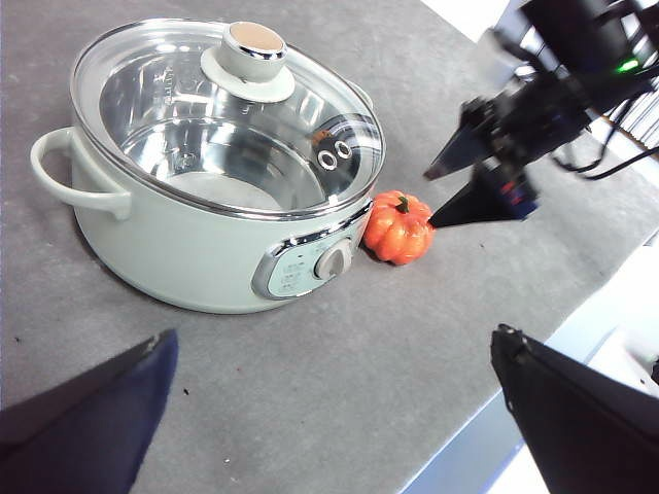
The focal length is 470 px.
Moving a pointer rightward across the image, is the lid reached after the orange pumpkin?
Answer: No.
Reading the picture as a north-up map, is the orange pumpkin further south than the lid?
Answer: Yes.
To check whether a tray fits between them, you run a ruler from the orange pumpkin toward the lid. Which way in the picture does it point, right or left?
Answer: Left.
